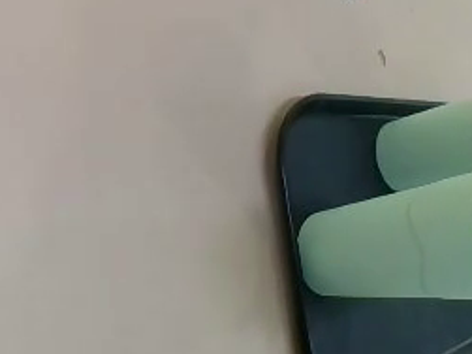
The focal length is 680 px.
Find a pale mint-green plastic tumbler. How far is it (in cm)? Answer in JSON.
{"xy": [452, 238], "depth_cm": 40.9}
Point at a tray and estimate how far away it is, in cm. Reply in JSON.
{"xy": [373, 351], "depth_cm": 56.7}
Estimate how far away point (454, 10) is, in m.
0.763
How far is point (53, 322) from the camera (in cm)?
35.5
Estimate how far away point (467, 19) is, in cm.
78.8
